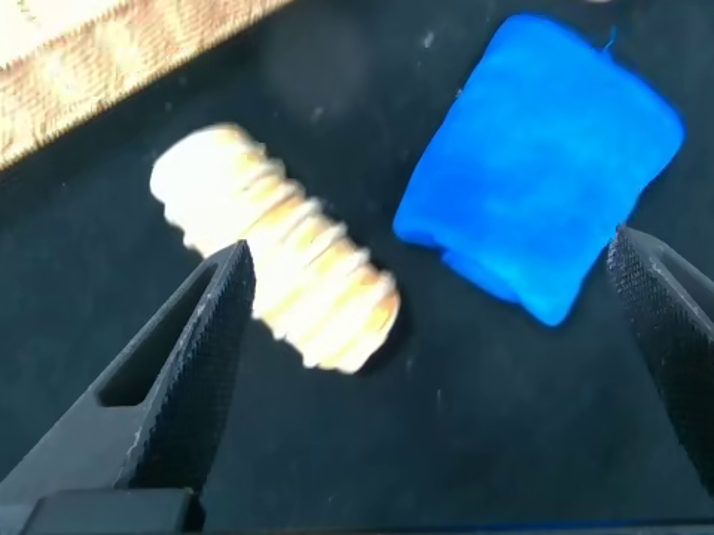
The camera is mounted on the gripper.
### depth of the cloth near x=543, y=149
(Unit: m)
0.255m

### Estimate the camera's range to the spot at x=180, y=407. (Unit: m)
0.082m

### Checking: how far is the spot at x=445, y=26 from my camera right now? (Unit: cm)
29.3cm

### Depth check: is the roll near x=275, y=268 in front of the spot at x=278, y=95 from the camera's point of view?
yes

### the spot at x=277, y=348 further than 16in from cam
no

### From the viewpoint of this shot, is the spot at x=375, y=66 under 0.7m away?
yes

